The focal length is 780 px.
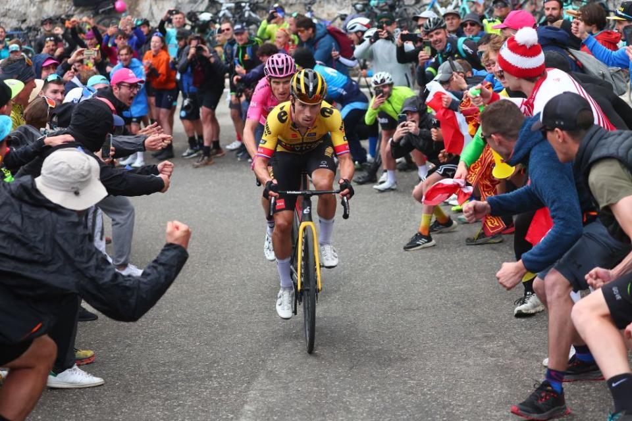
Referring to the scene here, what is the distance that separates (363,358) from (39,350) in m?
2.31

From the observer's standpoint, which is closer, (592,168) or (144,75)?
(592,168)

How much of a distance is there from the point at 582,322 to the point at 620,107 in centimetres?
278

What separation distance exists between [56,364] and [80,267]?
1695 millimetres

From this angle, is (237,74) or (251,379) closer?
(251,379)

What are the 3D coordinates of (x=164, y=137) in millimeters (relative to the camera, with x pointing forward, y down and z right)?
(6648, -625, -1286)

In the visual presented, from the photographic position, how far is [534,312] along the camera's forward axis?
240 inches

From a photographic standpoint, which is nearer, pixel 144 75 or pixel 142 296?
pixel 142 296

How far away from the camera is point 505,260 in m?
7.55

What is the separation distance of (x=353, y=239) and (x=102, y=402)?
4107mm

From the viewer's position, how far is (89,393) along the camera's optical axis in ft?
16.9

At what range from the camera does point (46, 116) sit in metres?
7.07

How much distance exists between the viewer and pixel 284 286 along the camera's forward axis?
20.8 feet

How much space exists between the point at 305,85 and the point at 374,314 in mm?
1941

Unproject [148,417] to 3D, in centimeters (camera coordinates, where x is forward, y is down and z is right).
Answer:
(478, 127, -102)

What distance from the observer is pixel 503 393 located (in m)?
4.83

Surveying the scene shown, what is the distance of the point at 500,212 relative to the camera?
4.79 m

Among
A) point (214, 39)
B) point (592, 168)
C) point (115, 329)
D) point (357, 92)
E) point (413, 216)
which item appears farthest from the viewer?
point (214, 39)

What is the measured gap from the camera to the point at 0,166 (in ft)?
18.6

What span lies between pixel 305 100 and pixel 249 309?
1.90 meters

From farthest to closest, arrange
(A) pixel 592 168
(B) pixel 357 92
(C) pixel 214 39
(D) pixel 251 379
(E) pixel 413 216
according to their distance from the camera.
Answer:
(C) pixel 214 39
(B) pixel 357 92
(E) pixel 413 216
(D) pixel 251 379
(A) pixel 592 168

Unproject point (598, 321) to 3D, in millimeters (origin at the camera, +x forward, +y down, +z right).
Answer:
(3678, 526, 1329)

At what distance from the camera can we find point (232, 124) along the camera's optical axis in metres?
16.3
